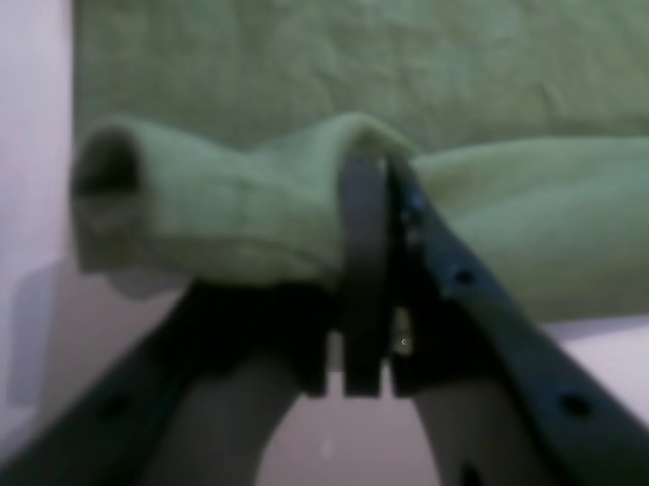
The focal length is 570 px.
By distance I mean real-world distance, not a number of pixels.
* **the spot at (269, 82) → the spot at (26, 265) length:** 3.4 inches
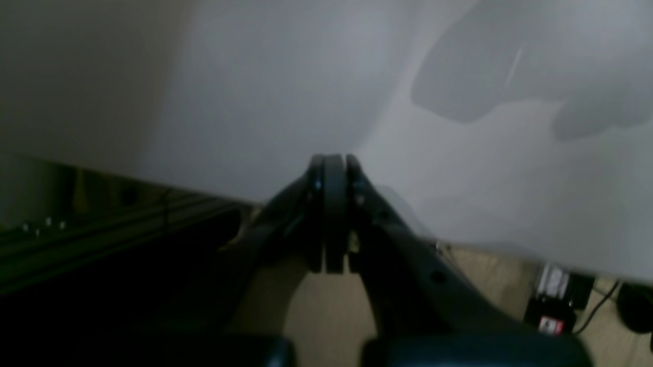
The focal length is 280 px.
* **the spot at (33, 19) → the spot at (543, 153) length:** 15.6 inches
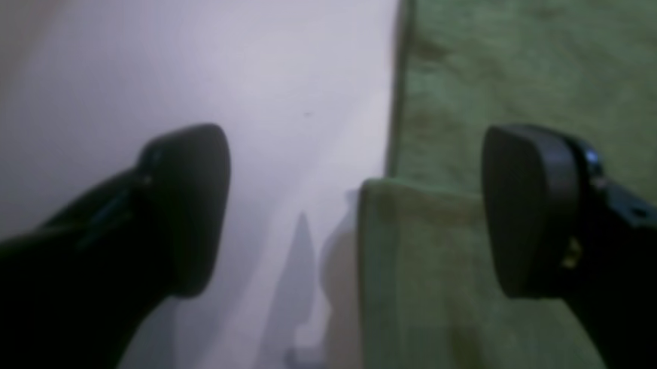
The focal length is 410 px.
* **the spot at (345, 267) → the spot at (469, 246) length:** 2.2 inches
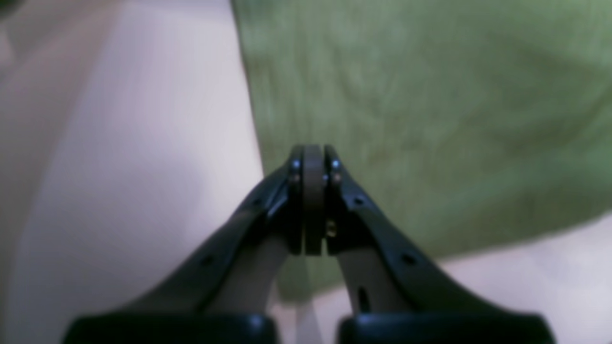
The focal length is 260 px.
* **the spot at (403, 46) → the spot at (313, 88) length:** 3.1 inches
